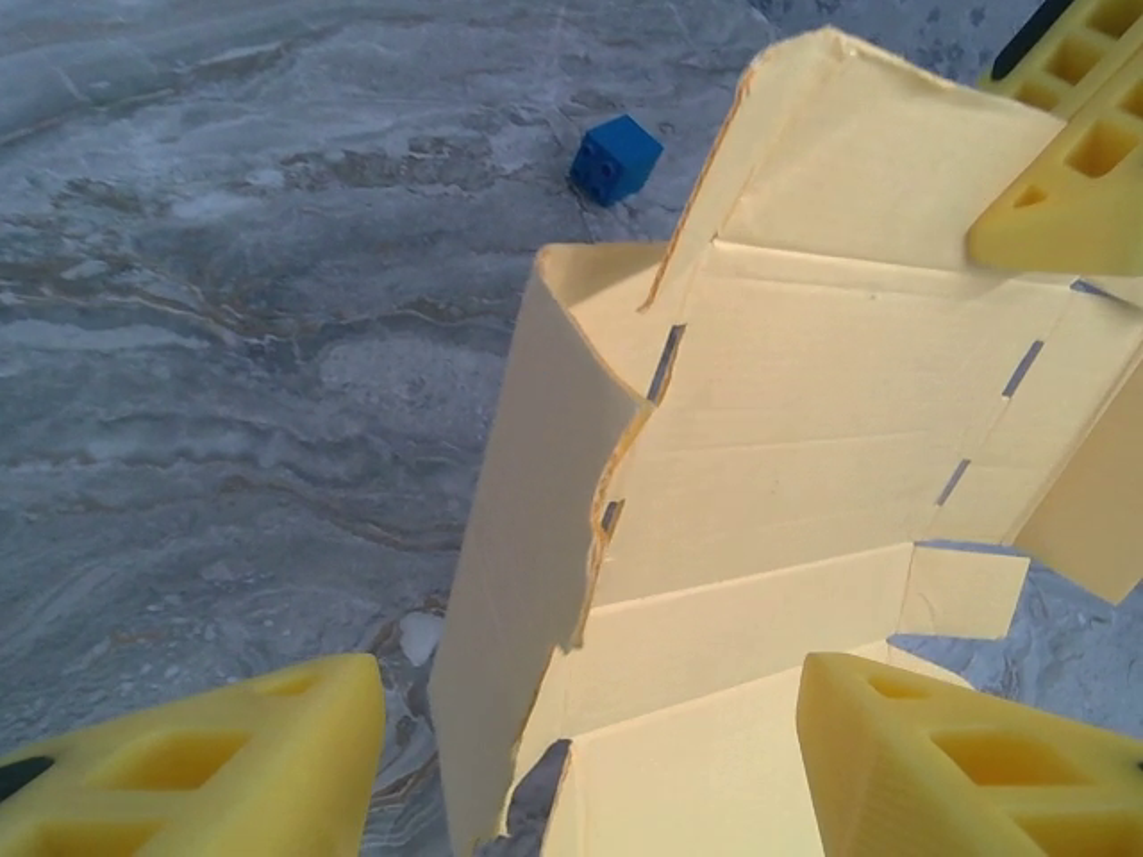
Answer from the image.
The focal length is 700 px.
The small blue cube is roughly 5.2 centimetres across.
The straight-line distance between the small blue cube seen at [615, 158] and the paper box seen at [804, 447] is 26.1 centimetres.
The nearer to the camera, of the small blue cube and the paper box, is the paper box.
